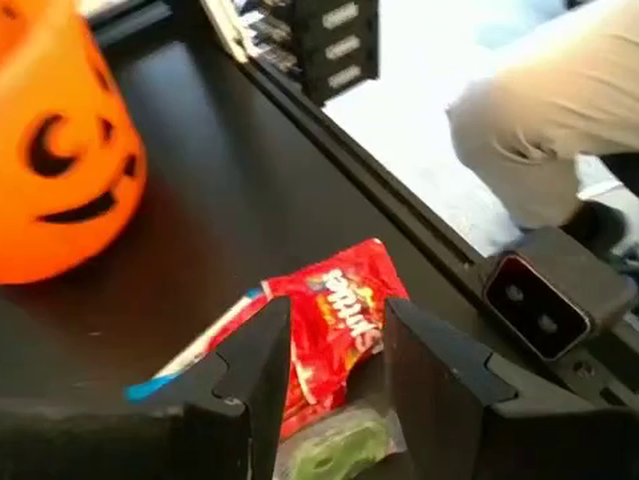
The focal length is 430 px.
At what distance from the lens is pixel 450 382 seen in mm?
69

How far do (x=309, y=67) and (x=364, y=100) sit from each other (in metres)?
1.020

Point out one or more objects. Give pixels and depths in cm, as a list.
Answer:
- grey-green sweet [340, 447]: 18.4 cm
- red candy packet [340, 320]: 21.6 cm

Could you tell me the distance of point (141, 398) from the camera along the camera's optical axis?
8.56 inches

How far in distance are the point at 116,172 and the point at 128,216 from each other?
3.5 cm

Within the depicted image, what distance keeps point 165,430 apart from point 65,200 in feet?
0.740

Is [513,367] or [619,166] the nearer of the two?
[513,367]

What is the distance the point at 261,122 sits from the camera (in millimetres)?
335

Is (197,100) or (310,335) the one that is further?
(197,100)

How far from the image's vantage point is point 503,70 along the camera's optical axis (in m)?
0.549

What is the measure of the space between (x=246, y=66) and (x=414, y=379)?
35.8 cm

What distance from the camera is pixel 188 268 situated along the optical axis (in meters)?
0.265

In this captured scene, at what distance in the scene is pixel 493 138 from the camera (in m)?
0.578

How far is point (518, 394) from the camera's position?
0.204 ft

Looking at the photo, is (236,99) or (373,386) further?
(236,99)

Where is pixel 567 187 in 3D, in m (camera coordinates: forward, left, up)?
(0.696, -0.381, 0.081)

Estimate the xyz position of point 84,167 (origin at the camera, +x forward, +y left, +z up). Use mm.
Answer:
(220, 126, 39)

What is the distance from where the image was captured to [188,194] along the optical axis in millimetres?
301
